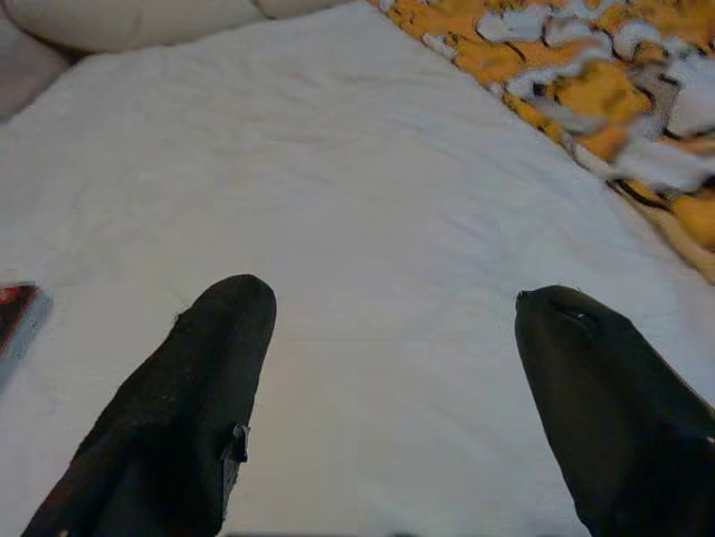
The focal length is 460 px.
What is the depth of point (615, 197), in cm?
40.4
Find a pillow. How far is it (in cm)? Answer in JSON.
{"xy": [85, 25], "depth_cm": 95.7}
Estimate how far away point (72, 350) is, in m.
0.345
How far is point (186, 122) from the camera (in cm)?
64.9
